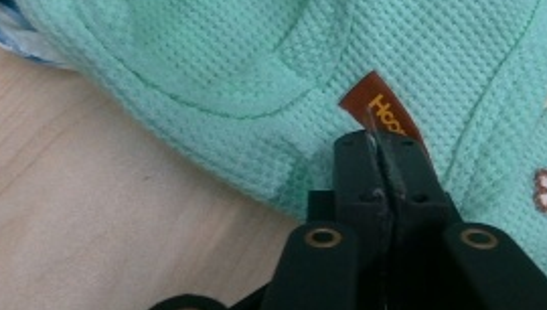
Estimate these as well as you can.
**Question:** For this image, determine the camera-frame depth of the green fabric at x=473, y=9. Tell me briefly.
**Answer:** 4.3 in from the camera.

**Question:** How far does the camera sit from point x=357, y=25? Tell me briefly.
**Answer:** 4.5 in.

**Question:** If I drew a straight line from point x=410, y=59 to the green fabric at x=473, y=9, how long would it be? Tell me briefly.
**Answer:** 0.9 in

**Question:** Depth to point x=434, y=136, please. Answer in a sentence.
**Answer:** That's 4.0 in.

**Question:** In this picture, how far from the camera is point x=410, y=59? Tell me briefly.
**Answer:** 4.5 in from the camera.

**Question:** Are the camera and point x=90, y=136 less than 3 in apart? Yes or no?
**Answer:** no

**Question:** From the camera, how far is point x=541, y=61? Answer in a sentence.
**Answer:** The depth is 4.3 in.

